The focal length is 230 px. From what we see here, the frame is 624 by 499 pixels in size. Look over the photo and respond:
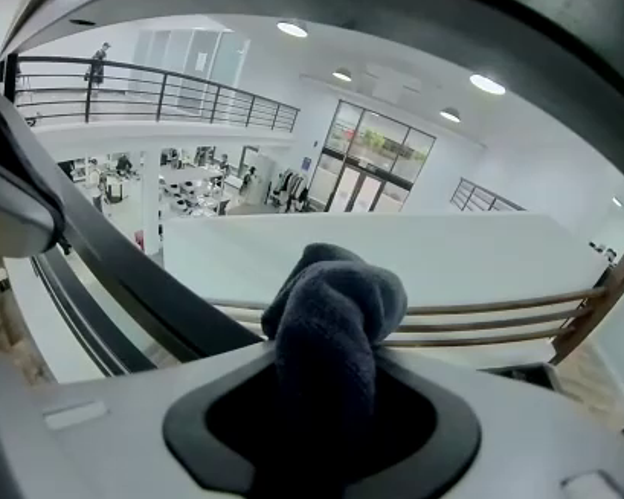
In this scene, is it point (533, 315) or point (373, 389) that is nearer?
point (373, 389)

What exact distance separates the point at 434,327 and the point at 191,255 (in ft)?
8.13

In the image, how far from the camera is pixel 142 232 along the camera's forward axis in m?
4.40

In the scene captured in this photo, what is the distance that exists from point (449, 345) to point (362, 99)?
24.079ft

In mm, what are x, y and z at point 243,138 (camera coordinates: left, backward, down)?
(1699, -5092, -2664)

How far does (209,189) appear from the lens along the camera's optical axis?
18.102 feet

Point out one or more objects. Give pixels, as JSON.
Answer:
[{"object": "dark grey-blue cloth", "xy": [330, 312]}]

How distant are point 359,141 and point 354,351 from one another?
25.880ft

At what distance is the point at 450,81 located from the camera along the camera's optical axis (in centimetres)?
388.4

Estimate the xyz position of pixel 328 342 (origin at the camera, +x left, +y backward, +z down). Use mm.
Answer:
(-6, -80, 34)

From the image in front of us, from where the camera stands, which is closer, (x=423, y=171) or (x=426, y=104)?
(x=426, y=104)

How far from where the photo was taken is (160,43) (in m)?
4.46

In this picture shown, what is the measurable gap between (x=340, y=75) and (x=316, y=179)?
370.8 centimetres

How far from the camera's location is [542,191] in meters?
2.32

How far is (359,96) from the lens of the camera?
20.380ft

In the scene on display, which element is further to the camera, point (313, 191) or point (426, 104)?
point (313, 191)

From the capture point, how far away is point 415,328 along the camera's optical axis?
1.65 metres

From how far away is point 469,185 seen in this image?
523.5cm
